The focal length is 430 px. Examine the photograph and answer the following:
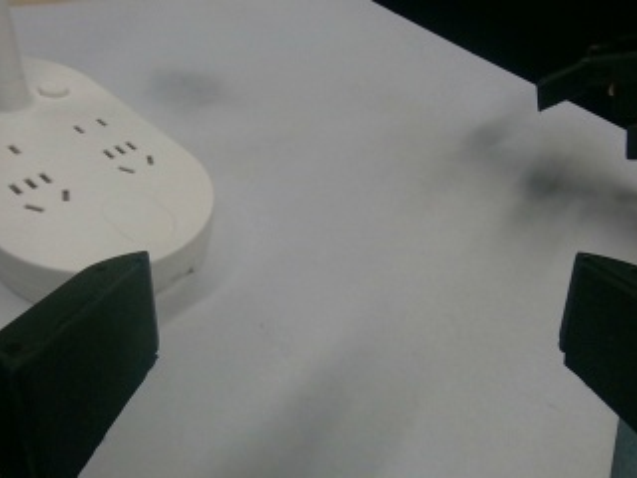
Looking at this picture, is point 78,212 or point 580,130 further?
point 580,130

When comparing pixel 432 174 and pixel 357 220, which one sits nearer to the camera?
pixel 357 220

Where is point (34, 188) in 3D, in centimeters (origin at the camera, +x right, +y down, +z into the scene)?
(-12.2, -2.2, 18.4)

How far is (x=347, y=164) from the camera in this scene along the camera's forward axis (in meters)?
0.312

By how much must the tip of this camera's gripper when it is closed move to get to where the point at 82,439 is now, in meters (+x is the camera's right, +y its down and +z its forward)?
(-0.046, 0.024, -0.047)

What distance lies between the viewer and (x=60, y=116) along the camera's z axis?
219 millimetres

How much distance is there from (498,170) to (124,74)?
30.8cm

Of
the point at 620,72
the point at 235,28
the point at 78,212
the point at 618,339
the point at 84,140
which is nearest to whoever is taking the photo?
the point at 618,339

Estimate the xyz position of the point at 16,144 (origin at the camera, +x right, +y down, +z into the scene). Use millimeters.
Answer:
(-140, -44, 198)

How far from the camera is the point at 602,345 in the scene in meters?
0.078

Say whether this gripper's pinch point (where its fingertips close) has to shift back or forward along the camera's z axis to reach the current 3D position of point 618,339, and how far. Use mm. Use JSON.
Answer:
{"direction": "back", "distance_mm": 38}

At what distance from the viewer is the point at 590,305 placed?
8.0cm

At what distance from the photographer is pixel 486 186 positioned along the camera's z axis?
344 millimetres

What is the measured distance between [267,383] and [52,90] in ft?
0.625

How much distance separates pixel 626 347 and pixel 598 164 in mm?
432

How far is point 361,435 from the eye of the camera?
17.9 cm

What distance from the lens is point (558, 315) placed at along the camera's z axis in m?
0.261

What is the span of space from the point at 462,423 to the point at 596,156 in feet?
1.223

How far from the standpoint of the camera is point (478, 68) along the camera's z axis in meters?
0.528

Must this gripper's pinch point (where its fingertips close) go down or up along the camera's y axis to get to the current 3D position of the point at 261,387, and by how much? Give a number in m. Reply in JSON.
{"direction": "down", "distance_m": 0.056}

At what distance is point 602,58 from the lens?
320 mm

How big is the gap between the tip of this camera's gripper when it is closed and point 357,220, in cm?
16.1

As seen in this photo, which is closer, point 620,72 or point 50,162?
point 50,162

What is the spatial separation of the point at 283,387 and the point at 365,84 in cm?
31.8

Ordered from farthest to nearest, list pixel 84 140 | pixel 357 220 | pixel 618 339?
pixel 357 220 → pixel 84 140 → pixel 618 339

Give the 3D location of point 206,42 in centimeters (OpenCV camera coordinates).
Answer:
(-10.1, -17.7, 38.6)

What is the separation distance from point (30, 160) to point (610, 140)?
54.6 centimetres
